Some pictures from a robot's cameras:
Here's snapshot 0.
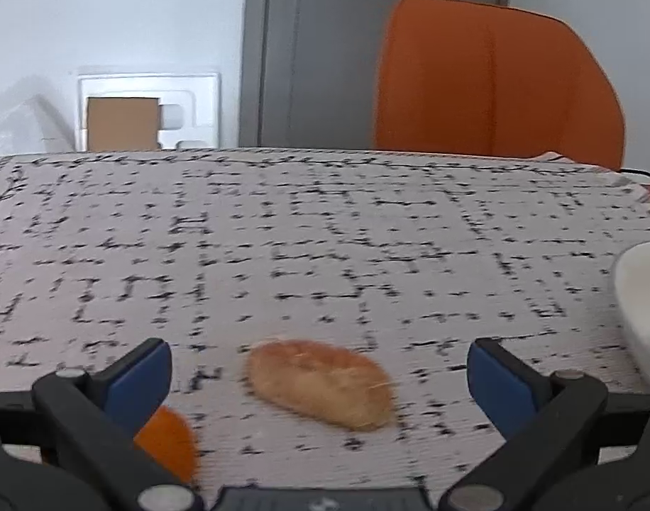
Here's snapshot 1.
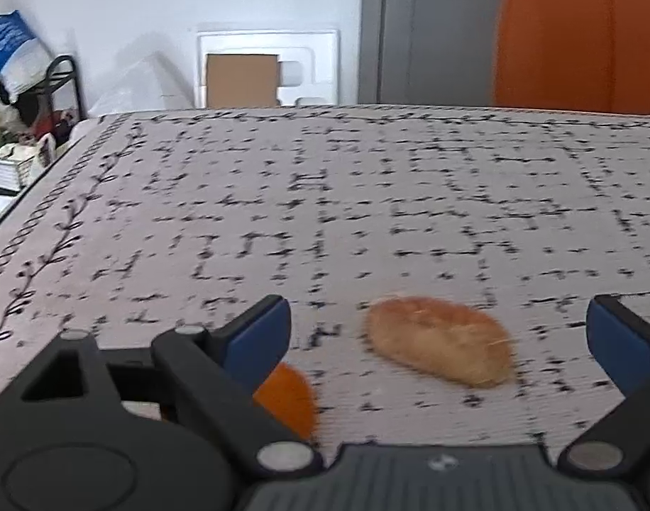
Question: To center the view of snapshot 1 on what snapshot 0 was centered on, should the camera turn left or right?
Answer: right

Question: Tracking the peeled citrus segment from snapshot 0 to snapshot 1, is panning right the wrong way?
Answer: no

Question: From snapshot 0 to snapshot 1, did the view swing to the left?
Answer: yes

